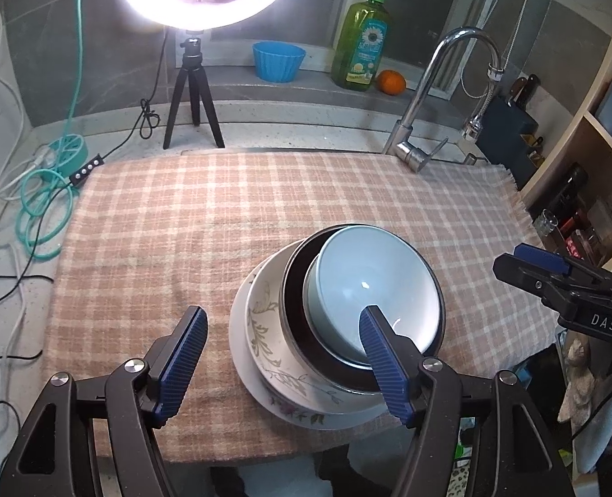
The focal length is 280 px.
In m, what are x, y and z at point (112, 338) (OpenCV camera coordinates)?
(-0.203, 0.099, 0.231)

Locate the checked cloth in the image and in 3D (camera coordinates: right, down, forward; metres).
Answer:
(199, 218), at (-0.137, -0.039, 0.336)

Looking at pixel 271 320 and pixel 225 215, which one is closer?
pixel 271 320

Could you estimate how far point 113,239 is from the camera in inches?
11.40

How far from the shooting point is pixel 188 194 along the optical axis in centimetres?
35.4

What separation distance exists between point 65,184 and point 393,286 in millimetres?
489

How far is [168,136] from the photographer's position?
426 mm

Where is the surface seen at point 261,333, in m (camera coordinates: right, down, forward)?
(-0.040, 0.078, 0.244)

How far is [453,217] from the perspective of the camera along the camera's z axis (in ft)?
1.51

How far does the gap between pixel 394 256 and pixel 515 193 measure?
0.57 m

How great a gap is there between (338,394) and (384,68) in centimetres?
76.6

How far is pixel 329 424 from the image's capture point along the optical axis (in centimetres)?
21.8

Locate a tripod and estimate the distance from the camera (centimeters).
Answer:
(194, 87), 38.7 centimeters

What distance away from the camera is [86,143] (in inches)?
16.19

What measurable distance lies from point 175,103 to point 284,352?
1.361 feet

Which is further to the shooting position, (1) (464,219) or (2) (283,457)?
(1) (464,219)

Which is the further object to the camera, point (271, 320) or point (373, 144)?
point (373, 144)

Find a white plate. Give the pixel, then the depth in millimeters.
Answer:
[239,344], 241 millimeters

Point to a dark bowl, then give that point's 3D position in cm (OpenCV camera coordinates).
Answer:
(294, 294), at (-0.8, 3.3, 19.9)

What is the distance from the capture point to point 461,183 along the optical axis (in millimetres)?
533

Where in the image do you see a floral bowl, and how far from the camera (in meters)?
(262,326), 0.248 meters

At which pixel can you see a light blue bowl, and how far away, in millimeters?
(375,281), 208 millimeters

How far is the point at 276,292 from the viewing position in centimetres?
27.5
